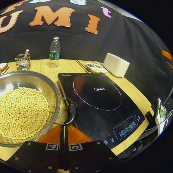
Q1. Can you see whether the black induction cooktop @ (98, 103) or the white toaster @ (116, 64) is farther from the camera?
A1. white toaster

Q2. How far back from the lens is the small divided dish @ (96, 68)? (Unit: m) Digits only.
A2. 0.552

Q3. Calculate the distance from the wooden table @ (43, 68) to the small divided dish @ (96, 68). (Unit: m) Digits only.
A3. 0.363

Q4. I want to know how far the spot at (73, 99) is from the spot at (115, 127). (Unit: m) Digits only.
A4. 0.141

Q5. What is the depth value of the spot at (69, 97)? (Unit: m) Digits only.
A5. 0.202

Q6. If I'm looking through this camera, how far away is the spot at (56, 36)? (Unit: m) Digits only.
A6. 0.511

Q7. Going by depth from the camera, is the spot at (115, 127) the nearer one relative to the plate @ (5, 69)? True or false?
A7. True

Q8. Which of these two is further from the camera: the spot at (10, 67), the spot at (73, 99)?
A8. spot at (10, 67)

